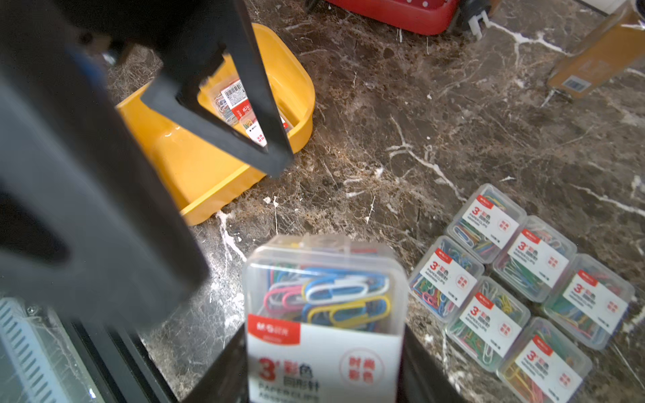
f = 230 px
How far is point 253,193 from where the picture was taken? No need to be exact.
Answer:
30 cm
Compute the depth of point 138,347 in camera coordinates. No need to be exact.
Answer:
27 cm
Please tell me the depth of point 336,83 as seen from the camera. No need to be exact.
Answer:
32 cm
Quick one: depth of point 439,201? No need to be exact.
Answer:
27 cm
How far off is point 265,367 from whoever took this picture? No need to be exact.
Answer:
7 cm
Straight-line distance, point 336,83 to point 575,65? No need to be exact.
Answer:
28 cm
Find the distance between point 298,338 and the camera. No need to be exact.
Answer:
7 cm
